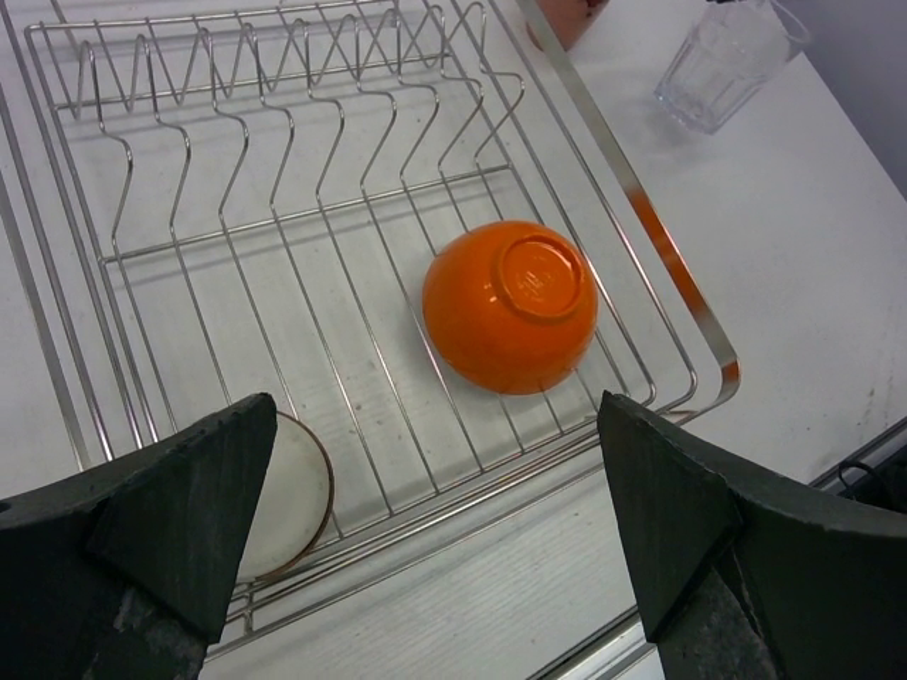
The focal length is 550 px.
In the direction the fingers point, how far is the orange bowl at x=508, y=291 ahead of the jaws? A rough figure will do. Don't use digits.
six inches
am I lined up on the dish rack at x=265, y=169 to within 2 inches
no
How far is it, along the gripper's heading, from the fingertips to the dish rack? A rough figure will do. Don't use digits.
ten inches
